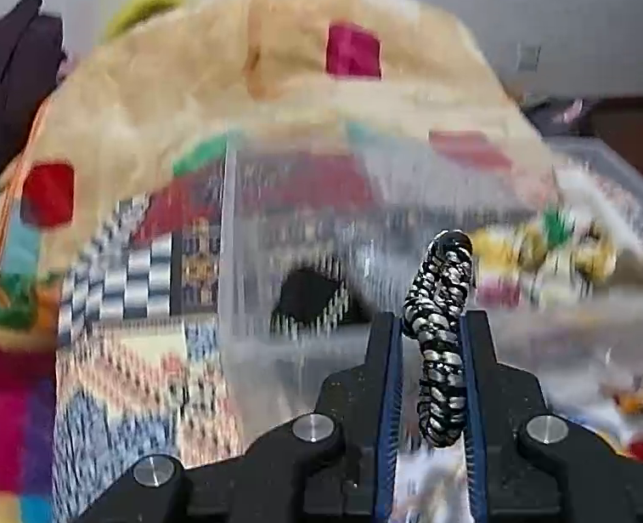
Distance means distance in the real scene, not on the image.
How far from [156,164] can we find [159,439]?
1.441 feet

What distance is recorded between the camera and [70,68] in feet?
2.527

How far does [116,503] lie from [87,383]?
0.211 metres

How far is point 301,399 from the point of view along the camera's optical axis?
0.663 feet

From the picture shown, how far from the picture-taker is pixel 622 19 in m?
1.653

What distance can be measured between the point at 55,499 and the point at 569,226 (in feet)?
0.983

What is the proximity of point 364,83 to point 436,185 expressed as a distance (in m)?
0.390

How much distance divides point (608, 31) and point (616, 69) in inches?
7.74

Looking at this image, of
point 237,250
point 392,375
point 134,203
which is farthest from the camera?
point 134,203

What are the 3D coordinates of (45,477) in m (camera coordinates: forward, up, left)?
(0.355, -0.176, 0.230)

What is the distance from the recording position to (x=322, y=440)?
0.077 m

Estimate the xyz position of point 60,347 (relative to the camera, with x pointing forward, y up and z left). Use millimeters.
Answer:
(289, -55, 161)

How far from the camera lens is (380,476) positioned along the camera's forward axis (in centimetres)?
7.3

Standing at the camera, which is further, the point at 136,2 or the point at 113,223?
the point at 136,2

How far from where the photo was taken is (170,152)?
2.014 feet

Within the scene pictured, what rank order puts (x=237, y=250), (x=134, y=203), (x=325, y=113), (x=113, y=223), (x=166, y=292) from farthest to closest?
(x=325, y=113), (x=134, y=203), (x=113, y=223), (x=166, y=292), (x=237, y=250)

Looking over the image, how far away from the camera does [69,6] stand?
1.278m

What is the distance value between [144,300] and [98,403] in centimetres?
7.7

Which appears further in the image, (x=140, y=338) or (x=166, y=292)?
(x=166, y=292)

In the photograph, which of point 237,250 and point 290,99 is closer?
point 237,250

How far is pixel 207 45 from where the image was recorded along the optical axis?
2.231 ft

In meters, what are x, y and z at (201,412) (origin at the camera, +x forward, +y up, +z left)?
(0.244, -0.073, 0.060)

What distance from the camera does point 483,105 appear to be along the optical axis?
732 millimetres
